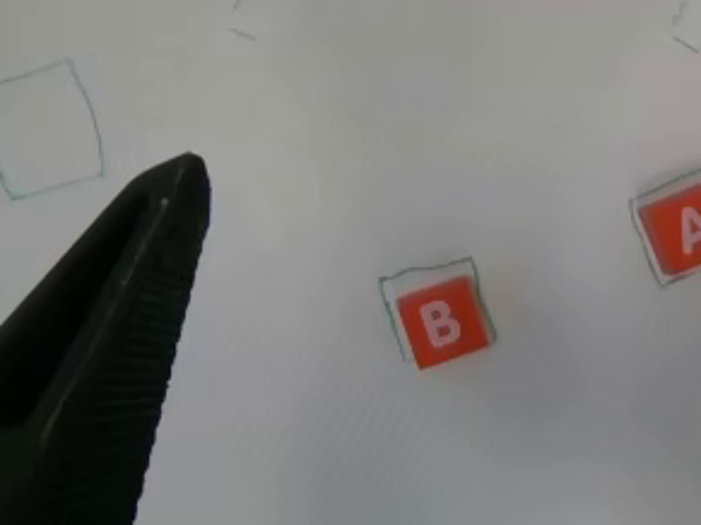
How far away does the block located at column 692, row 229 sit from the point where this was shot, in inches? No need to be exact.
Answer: Somewhere near 12 inches.
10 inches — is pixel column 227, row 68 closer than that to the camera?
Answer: No
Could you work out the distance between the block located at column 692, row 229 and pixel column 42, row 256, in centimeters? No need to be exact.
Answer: The distance is about 26 centimeters.
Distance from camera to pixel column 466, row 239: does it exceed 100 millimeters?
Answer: Yes
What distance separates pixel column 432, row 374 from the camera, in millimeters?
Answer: Approximately 324 millimeters.
